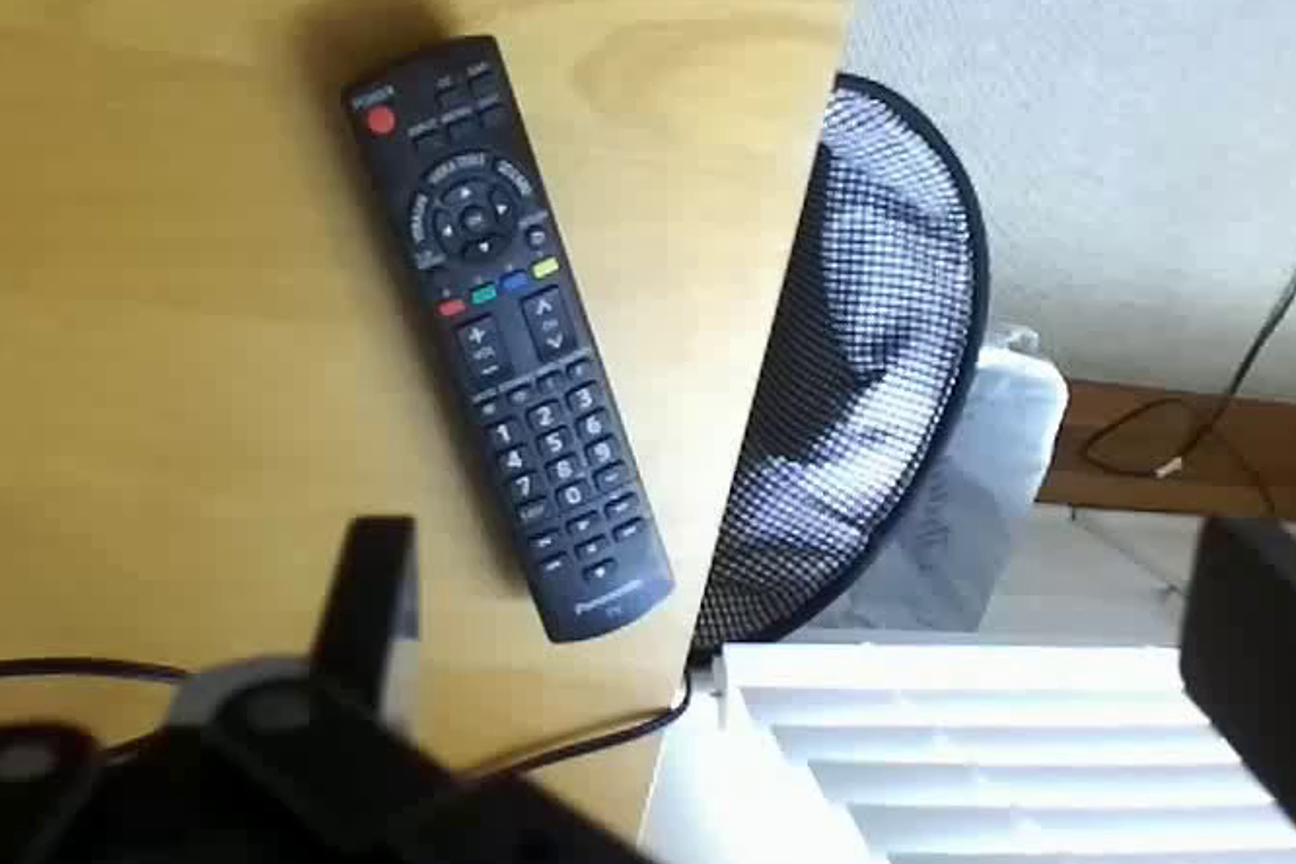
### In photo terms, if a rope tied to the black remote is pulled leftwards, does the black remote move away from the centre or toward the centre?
away from the centre

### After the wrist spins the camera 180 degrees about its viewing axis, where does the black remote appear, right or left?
right

